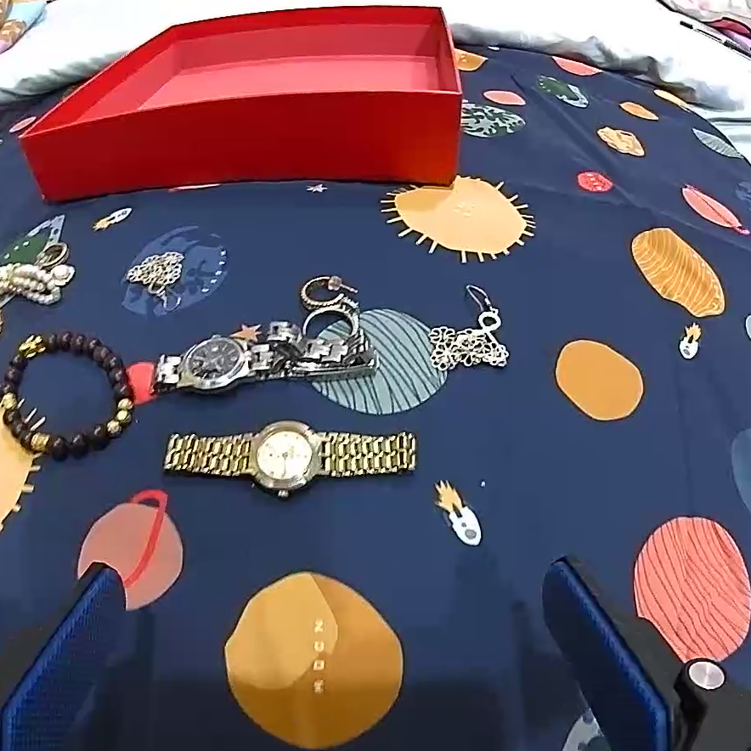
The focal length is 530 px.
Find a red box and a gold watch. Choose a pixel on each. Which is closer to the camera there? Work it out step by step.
Red box: at (302, 94), depth: about 20.4 cm
Gold watch: at (284, 454), depth: about 15.8 cm
Depths: 15.8 < 20.4
Closer: gold watch
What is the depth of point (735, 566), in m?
0.128
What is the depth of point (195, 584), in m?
0.141
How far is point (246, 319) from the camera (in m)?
0.198
